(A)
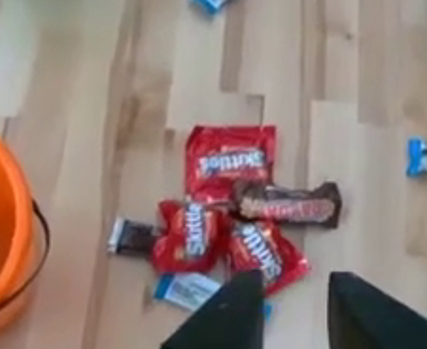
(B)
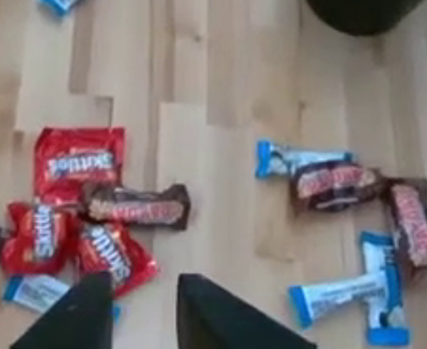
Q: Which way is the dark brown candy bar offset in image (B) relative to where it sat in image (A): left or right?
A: Left.
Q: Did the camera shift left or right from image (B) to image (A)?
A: Left.
